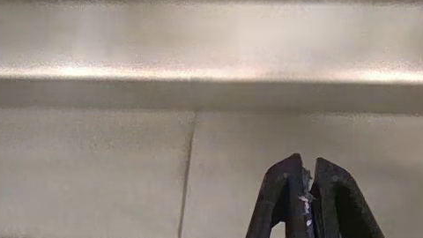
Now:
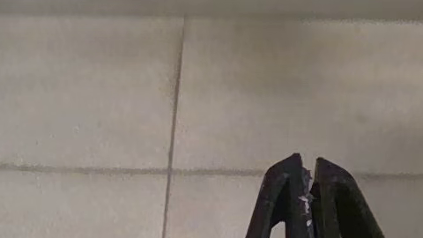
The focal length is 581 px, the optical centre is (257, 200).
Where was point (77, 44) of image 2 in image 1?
[98, 133]
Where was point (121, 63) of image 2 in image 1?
[137, 149]
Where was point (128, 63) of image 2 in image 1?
[143, 150]
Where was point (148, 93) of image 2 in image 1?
[160, 176]
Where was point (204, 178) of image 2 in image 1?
out of view
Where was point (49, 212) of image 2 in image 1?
out of view
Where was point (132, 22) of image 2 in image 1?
[148, 114]
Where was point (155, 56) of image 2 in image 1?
[168, 144]
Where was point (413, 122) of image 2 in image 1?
[403, 202]
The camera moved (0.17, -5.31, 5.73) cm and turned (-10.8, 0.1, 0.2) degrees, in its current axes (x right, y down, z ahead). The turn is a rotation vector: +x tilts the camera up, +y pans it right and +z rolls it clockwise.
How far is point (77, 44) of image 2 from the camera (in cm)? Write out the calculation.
In image 1: (98, 133)
Lens distortion: small
With the camera's turn undone = (98, 133) rotated by (10.8, -0.1, -0.2) degrees = (90, 19)
Disparity in y = 19 − 44 = -25 px
Pixels from centre = 19 − 200 = -181 px
Depth = (focal length × move down − pixels from centre × move ahead) / disparity = (581 × (-5.31) − (-181) × 5.73) / (-25) = (-3085.11 − (-1037.13)) / (-25) = -2047.98 / (-25) = 81.9 cm
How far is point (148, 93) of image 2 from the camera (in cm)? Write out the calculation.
In image 1: (160, 176)
Lens distortion: small
With the camera's turn undone = (160, 176) rotated by (10.8, -0.1, -0.2) degrees = (156, 64)
Disparity in y = 64 − 93 = -29 px
Pixels from centre = 64 − 200 = -136 px
Depth = (focal length × move down − pixels from centre × move ahead) / disparity = (581 × (-5.31) − (-136) × 5.73) / (-29) = (-3085.11 − (-779.28)) / (-29) = -2305.83 / (-29) = 79.5 cm
